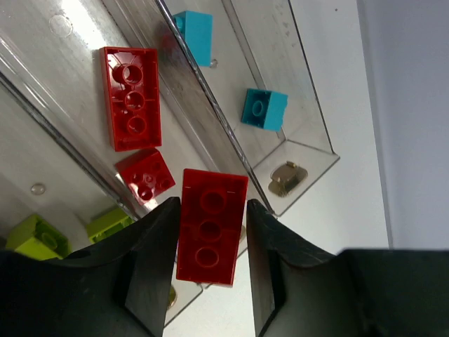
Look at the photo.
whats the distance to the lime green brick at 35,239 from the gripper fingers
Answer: Approximately 0.109 m.
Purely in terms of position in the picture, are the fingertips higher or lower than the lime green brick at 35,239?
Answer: Higher.
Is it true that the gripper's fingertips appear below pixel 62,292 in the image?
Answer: No.
